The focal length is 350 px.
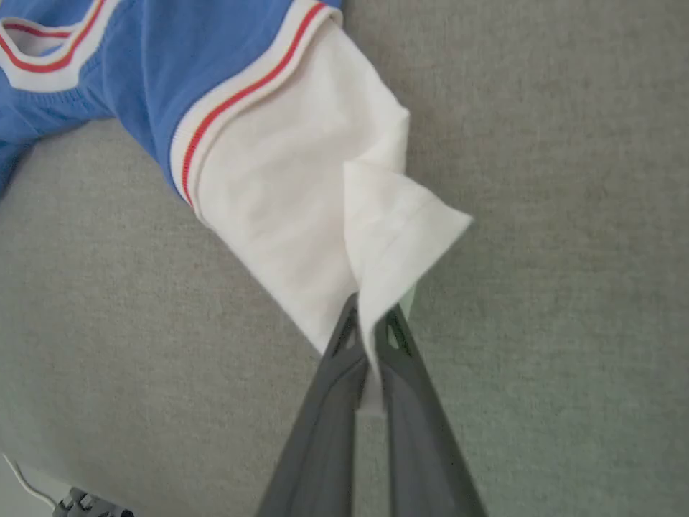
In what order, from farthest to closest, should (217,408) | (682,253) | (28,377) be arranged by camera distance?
(28,377) → (217,408) → (682,253)

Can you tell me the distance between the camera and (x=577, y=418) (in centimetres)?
11.0

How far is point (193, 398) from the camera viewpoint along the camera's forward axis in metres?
0.172

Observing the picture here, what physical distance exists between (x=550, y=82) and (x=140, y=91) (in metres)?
0.166

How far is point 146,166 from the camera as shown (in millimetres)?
187

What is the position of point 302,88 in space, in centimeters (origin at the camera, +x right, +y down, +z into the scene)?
(-1.5, -6.1, 12.7)

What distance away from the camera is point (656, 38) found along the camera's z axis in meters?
0.107

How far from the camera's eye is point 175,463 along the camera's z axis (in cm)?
18.0

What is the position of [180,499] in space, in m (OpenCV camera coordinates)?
(-0.083, 0.122, 0.182)

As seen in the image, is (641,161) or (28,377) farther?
(28,377)

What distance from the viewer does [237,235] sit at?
0.120 metres

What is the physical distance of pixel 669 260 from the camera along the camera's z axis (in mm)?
101

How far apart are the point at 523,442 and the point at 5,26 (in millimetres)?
355

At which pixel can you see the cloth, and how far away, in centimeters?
(316, 209), 12.1 centimeters

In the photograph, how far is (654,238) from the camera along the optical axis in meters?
0.103

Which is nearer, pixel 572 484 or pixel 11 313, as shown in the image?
pixel 572 484

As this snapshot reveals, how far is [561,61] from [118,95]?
18.0cm

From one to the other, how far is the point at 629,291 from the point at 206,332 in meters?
0.169
